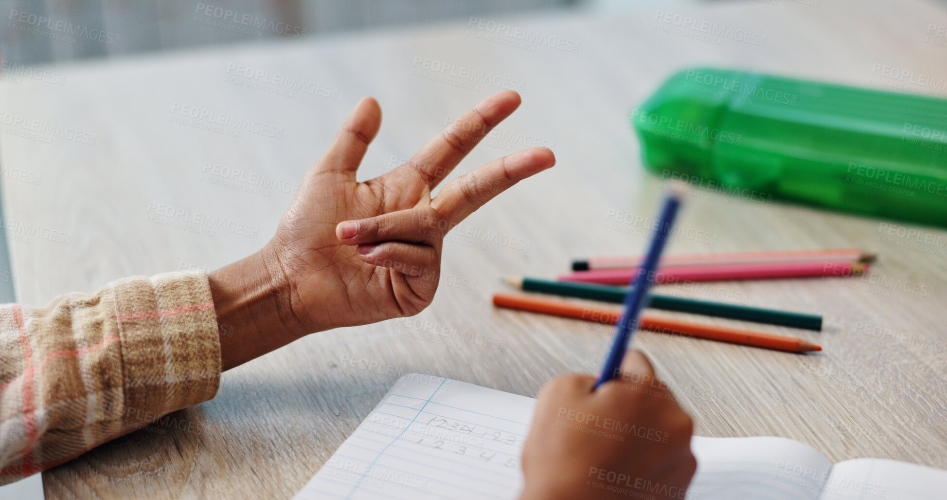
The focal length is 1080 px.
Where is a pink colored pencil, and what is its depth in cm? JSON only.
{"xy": [723, 272], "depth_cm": 58.6}
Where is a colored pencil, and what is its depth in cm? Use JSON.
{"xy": [652, 322], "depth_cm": 54.5}
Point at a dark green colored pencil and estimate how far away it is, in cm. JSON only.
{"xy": [670, 302], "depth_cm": 55.9}
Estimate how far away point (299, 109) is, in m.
0.793
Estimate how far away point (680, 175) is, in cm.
70.2
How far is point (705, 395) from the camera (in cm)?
49.6
